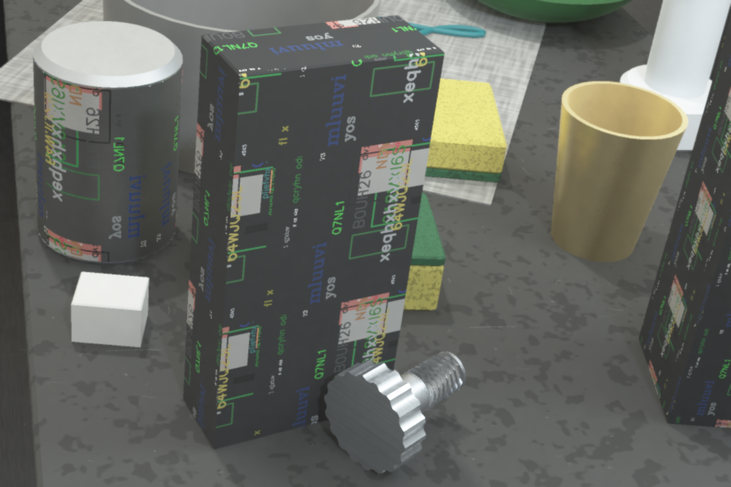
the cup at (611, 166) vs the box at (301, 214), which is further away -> cup
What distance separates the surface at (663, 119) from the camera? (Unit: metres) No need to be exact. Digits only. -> 0.73
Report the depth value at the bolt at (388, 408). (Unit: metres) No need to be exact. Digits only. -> 0.54
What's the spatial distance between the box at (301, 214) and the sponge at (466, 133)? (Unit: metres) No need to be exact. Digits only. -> 0.29
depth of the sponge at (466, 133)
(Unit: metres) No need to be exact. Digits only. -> 0.79
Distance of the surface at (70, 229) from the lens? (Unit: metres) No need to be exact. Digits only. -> 0.66
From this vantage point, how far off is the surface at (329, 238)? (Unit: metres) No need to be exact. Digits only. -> 0.53
